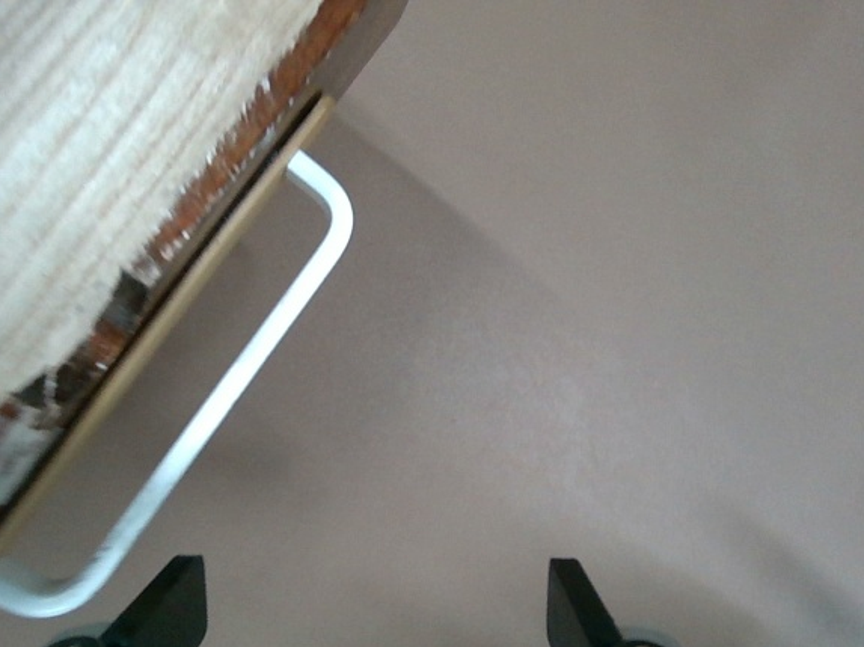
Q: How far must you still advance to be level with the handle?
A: 0.6 cm
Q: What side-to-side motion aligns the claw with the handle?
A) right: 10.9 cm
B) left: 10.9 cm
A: B)
